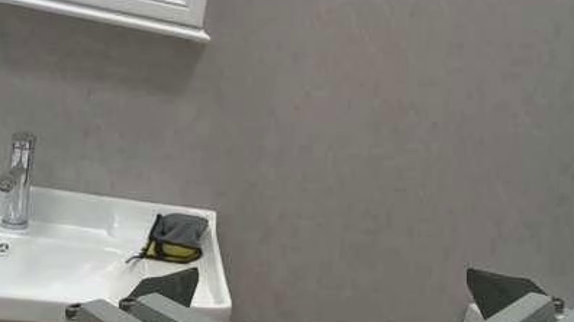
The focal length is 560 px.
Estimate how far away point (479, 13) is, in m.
1.252
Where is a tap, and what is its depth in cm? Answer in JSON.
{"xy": [15, 180], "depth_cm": 99.9}
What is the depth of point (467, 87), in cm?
127.5
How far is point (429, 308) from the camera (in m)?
1.348
